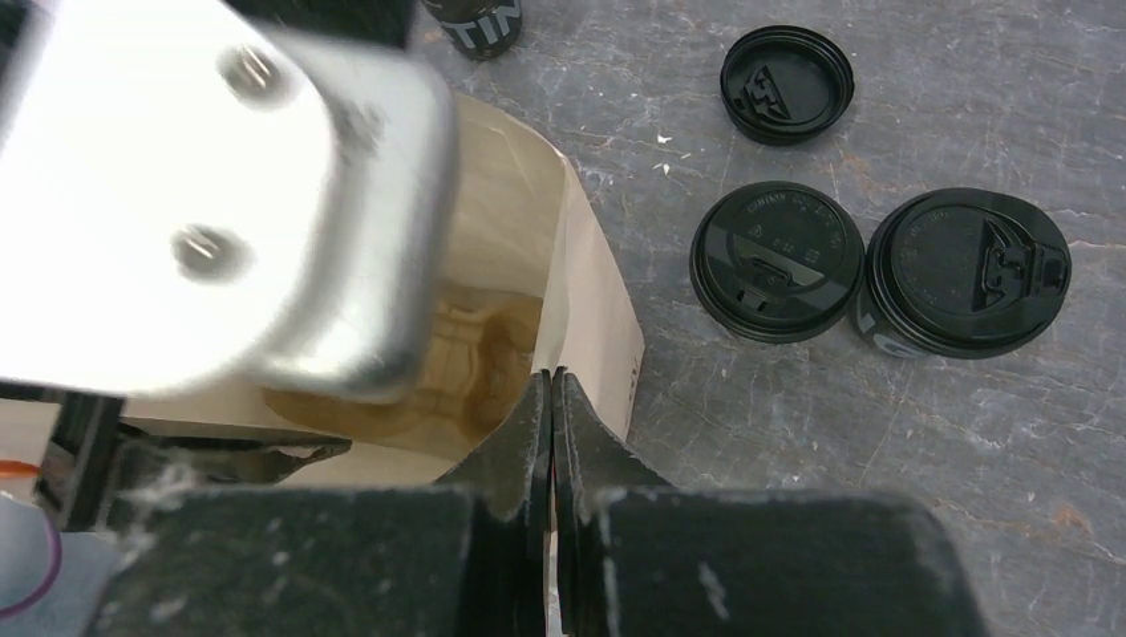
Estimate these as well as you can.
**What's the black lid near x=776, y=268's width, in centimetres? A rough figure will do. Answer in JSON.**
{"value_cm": 9}

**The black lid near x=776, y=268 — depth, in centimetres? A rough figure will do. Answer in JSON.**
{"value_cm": 30}

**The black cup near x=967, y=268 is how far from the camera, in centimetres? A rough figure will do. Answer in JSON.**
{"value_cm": 28}

